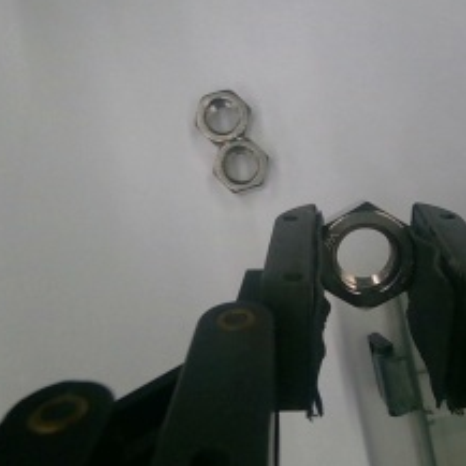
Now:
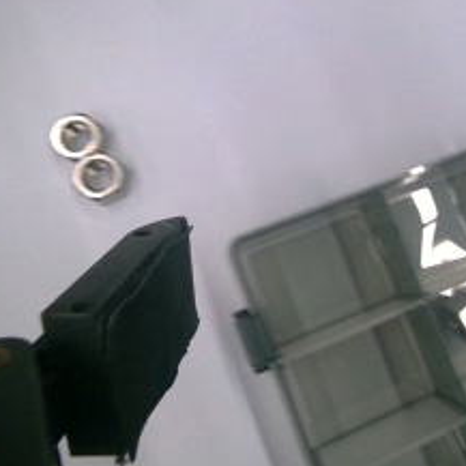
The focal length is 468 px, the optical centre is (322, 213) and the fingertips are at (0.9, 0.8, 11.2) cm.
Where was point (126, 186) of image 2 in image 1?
[265, 179]
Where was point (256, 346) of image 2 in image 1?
[398, 389]
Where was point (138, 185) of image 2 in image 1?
[277, 178]
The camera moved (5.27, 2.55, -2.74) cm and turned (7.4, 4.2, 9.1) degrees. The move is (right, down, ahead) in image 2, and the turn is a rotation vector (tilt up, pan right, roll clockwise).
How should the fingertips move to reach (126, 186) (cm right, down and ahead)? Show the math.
Match in image 1: (265, 179)
Lens distortion: small
Corrected for the turn = (265, 179) rotated by (-7.4, -4.2, -9.1) degrees = (230, 252)
Parallax in x = 230 - 126 = 104 px
Pixels from centre = 230 - 322 = -92 px
Depth = (focal length * move right - pixels from centre * move ahead) / parallax = (468 * 5.27 - (-92) * (-2.74)) / 104 = (2466.36 - 252.08) / 104 = 2214.28 / 104 = 21.3 cm
Right of the camera = (x - centre x) * depth / focal length = (126 - 322) * 21.3 / 468 = -8.9 cm
Down from the camera = (y - centre y) * depth / focal length = (186 - 213) * 21.3 / 468 = -1.2 cm
Offset = (right, down, depth) - fingertips = (-8.9, -1.2, 21.3) - (0.9, 0.8, 11.2) = (-9.8, -2.0, 10.1) cm
Is that point where the fingertips would close? no
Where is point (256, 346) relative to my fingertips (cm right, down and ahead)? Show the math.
Match in image 1: (398, 389)
Lens distortion: small
Corrected for the turn = (398, 389) rotated by (-7.4, -4.2, -9.1) degrees = (400, 447)
Parallax in x = 400 - 256 = 144 px
Pixels from centre = 400 - 322 = 78 px
Depth = (focal length * move right - pixels from centre * move ahead) / parallax = (468 * 5.27 - 78 * (-2.74)) / 144 = (2466.36 - (-213.72)) / 144 = 2680.08 / 144 = 18.6 cm
Right of the camera = (x - centre x) * depth / focal length = (256 - 322) * 18.6 / 468 = -2.6 cm
Down from the camera = (y - centre y) * depth / focal length = (346 - 213) * 18.6 / 468 = 5.3 cm
Offset = (right, down, depth) - fingertips = (-2.6, 5.3, 18.6) - (0.9, 0.8, 11.2) = (-3.5, 4.5, 7.4) cm
Is that point where the fingertips would close? no
